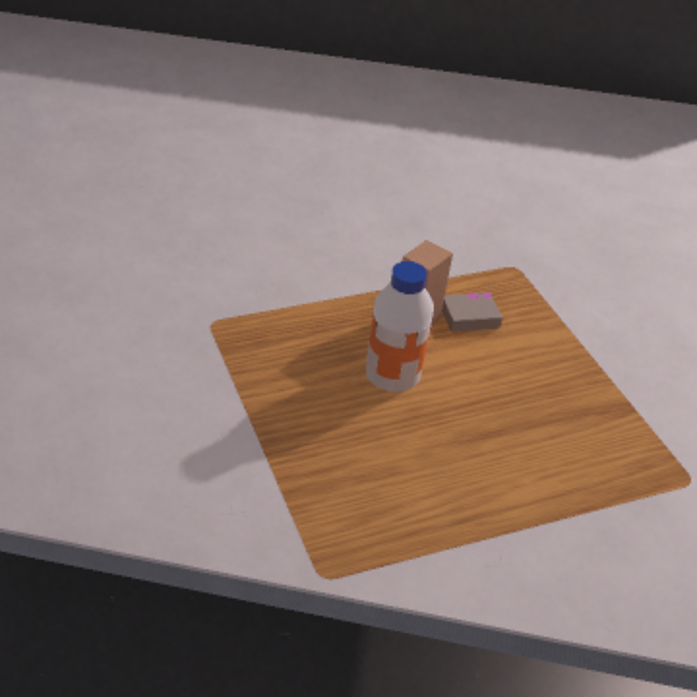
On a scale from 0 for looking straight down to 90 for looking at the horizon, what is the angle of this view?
Approximately 48 degrees.
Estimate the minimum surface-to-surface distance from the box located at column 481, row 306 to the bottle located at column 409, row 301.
Approximately 60 millimeters.
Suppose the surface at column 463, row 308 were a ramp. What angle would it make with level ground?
Approximately 0 degrees.
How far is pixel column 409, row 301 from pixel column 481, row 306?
Approximately 160 millimeters.
